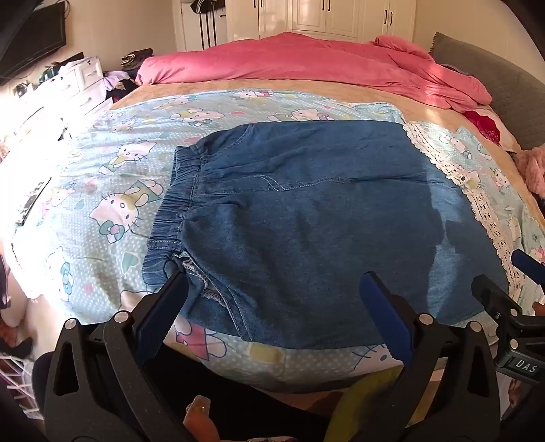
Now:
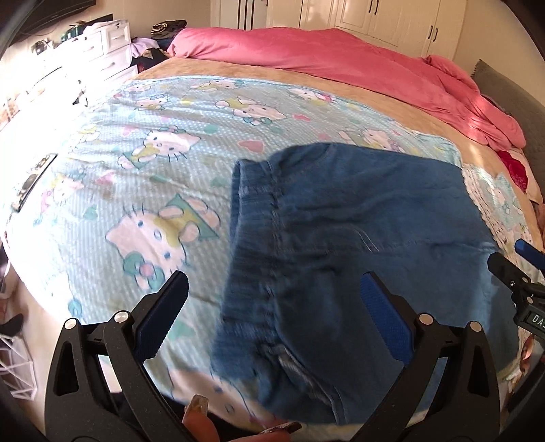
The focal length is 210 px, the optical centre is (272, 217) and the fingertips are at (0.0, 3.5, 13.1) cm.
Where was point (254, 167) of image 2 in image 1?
[186, 150]
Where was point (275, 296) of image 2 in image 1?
[184, 220]
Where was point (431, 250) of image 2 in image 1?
[349, 186]
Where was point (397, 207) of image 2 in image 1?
[311, 158]
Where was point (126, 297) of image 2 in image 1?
[100, 250]
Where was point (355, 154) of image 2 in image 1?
[274, 128]
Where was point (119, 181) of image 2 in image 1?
[100, 182]
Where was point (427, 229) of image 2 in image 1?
[342, 169]
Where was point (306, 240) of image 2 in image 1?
[216, 187]
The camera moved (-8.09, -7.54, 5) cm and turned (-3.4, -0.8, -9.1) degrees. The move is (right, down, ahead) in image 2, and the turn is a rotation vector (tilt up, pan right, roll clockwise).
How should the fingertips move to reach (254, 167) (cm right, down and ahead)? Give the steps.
Match in image 1: (186, 150)
Lens distortion: too large to triangulate
Depth by eye: about 21.1 cm
Right of the camera = (x - centre x) * depth / focal length = (254 - 272) * 21.1 / 210 = -1.8 cm
Down from the camera = (y - centre y) * depth / focal length = (167 - 217) * 21.1 / 210 = -5.0 cm
Offset = (right, down, depth) - fingertips = (-1.8, -5.0, 21.1) - (0.0, 3.5, 13.1) = (-1.8, -8.5, 8.0) cm
Between the fingers? no
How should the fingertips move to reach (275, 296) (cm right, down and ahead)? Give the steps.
Match in image 1: (184, 220)
Lens distortion: small
Without the rotation = (184, 220) rotated by (3.4, 0.8, 9.1) degrees = (189, 194)
Disparity in y = 194 - 296 = -102 px
Pixels from centre = 194 - 217 = -23 px
Depth = (focal length * move down - pixels from centre * move ahead) / disparity = (210 * (-7.54) - (-23) * 5) / (-102) = (-1583.4 - (-115)) / (-102) = -1468.4 / (-102) = 14.4 cm
Right of the camera: about 0.3 cm
Down from the camera: about 5.7 cm
Offset = (right, down, depth) - fingertips = (0.3, 5.7, 14.4) - (0.0, 3.5, 13.1) = (0.3, 2.2, 1.3) cm
Between the fingers? no
